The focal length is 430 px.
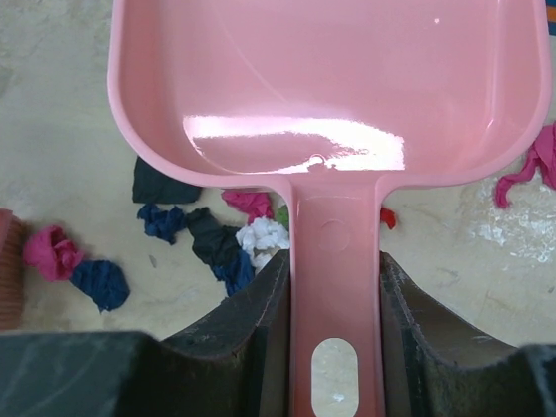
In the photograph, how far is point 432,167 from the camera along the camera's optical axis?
0.145 m

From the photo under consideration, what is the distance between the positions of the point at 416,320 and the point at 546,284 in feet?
0.888

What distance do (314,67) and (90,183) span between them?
0.391 meters

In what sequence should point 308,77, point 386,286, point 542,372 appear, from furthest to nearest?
point 308,77 → point 386,286 → point 542,372

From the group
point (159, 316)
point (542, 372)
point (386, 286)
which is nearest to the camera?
point (542, 372)

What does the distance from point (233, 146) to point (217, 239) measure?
0.795 feet

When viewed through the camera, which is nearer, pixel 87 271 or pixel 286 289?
pixel 286 289

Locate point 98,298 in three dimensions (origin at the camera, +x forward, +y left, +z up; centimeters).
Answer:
(44.1, 16.9, -8.6)

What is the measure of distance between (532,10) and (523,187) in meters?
0.217

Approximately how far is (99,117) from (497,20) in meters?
0.439

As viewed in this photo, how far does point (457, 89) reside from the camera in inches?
5.66

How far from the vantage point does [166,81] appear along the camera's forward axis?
6.16 inches

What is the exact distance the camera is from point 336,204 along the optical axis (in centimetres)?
12.1

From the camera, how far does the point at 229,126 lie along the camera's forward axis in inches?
6.19

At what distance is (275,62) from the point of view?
0.509 feet

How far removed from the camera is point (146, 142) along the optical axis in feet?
0.431

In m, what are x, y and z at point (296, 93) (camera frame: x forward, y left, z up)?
(0.154, -0.007, 0.041)

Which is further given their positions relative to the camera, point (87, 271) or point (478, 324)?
point (87, 271)

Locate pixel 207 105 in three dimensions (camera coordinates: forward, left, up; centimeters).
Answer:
(15.9, 2.4, 3.7)

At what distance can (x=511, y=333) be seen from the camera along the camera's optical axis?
30.0cm

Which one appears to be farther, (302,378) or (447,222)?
(447,222)

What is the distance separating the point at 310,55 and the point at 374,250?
7.6 cm

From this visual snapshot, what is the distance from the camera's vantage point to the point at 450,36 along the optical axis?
14.4 cm
